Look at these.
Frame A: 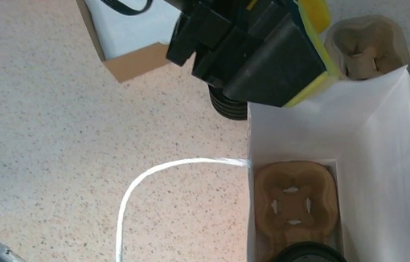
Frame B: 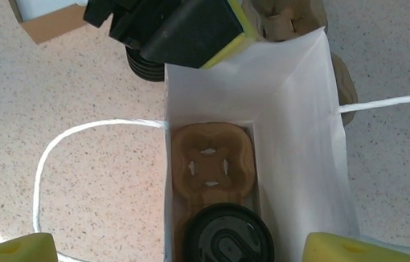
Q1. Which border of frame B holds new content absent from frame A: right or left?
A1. right

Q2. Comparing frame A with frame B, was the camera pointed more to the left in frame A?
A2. yes

